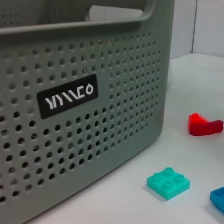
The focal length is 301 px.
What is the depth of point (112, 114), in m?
0.292
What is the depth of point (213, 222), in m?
0.266
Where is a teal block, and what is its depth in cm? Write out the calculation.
Position in the image: (168, 183)
Endpoints: (155, 173), (181, 192)
Size in pixels = √((181 − 155)² + (192 − 173)²) = 32 px
Actual size ≈ 3.2 cm
Depth = focal length × actual size / size in pixels = 301 × 3.2 / 32 = 30.1 cm
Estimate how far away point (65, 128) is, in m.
0.249
